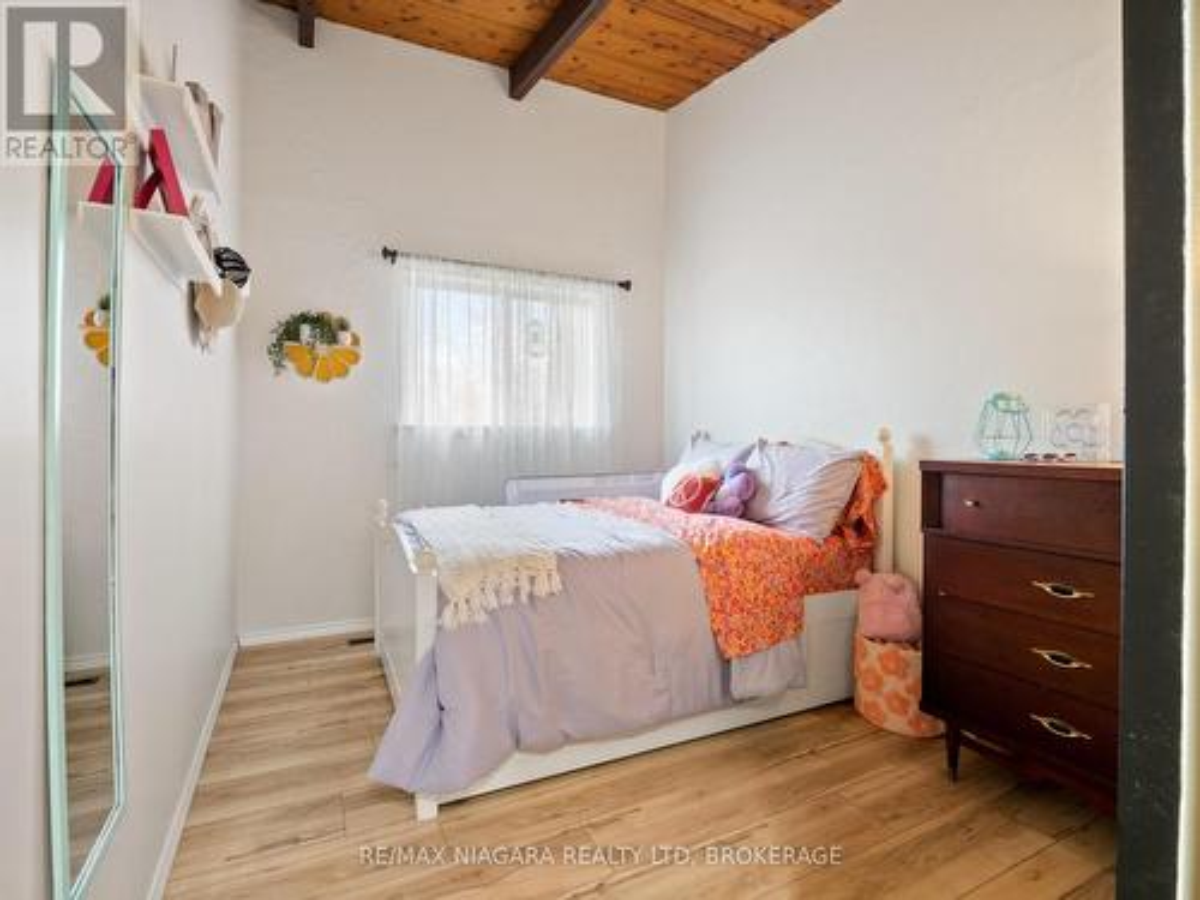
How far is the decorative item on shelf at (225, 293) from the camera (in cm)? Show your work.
Endpoints: (243, 256), (194, 339)
Physical size ≈ 31.2 cm
Size in the image = √((243 - 194)² + (339 - 256)²) = 96 px
Focal length ≈ 600 px
Distance = focal length × physical size / size in the image = 600 × 31.2 / 96 = 195.0 cm
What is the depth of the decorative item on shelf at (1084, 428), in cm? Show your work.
Endpoints: (1047, 431), (1112, 431)
Physical size ≈ 21.4 cm
Size in the image = 1112 - 1047 = 65 px
Distance = focal length × physical size / size in the image = 600 × 21.4 / 65 = 197.5 cm
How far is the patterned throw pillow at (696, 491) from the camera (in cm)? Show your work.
Endpoints: (671, 490), (717, 490)
Physical size ≈ 22.5 cm
Size in the image = 717 - 671 = 46 px
Distance = focal length × physical size / size in the image = 600 × 22.5 / 46 = 293.5 cm
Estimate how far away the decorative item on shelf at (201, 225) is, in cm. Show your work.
Endpoints: (191, 196), (213, 255)
Physical size ≈ 18.2 cm
Size in the image = √((213 - 191)² + (255 - 196)²) = 63 px
Distance = focal length × physical size / size in the image = 600 × 18.2 / 63 = 173.3 cm
